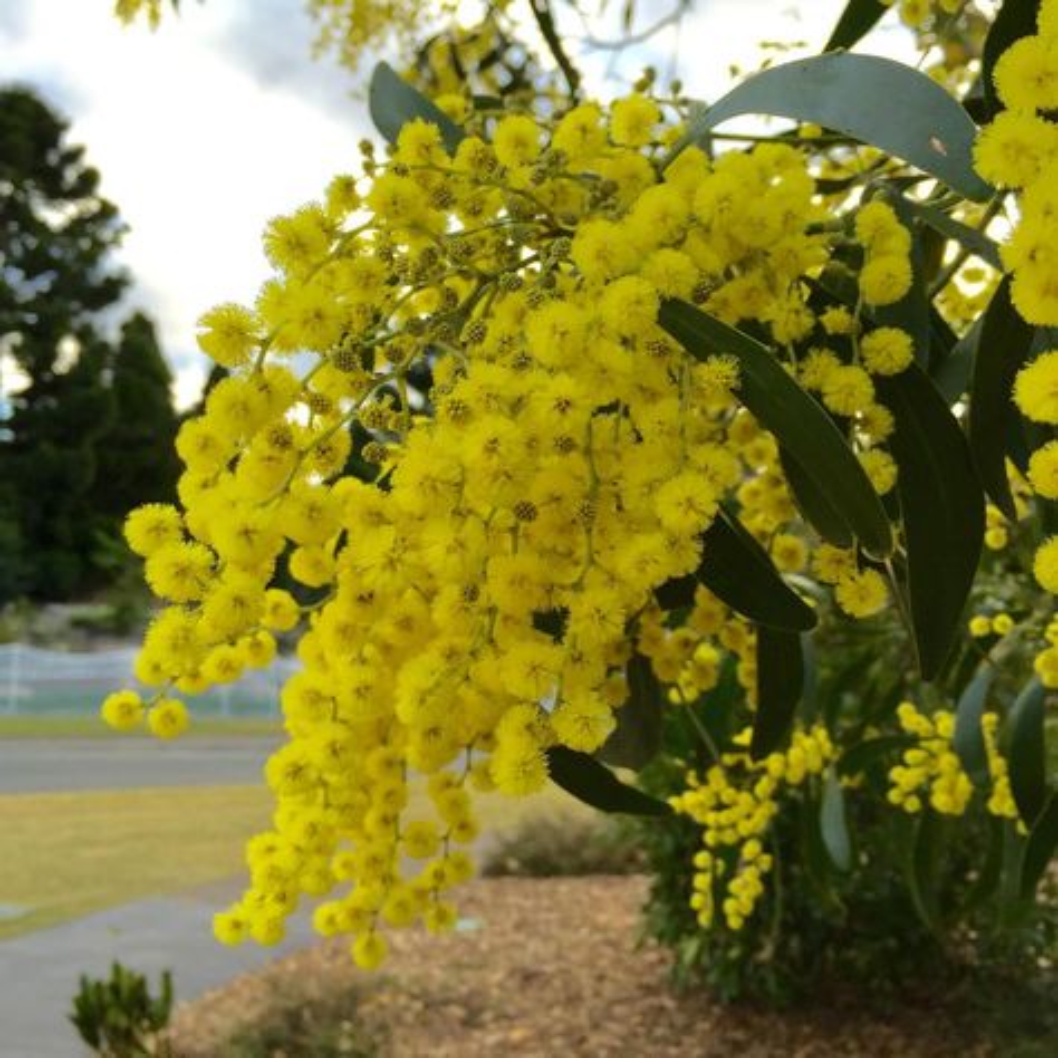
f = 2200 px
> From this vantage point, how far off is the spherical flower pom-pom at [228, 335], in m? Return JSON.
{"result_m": 0.357}
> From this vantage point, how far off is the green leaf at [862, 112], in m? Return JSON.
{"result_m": 0.365}
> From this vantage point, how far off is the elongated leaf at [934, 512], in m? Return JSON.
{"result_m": 0.404}
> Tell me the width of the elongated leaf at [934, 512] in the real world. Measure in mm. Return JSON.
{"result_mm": 15}
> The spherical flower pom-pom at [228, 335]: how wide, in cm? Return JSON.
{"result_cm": 1.0}
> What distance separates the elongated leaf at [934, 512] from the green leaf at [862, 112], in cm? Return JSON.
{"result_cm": 7.9}
